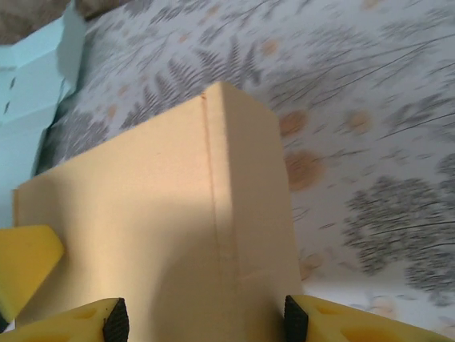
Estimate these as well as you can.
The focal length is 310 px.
Operator: Looking down the gripper's axis, how far ahead of the tips is the paper box at (171,215)? Reply in plain English.
Robot: Roughly 1.6 centimetres ahead of the tips.
Operator: In the wrist camera image, does the gripper need to move up or down to point straight at the paper box at (171,215)? Reply in plain English.
Robot: The gripper should go up.
Operator: Find the left/right offset of the paper box at (171,215) relative to the tips of the gripper. Reply in plain English.
Robot: Something like 1.0 centimetres left.
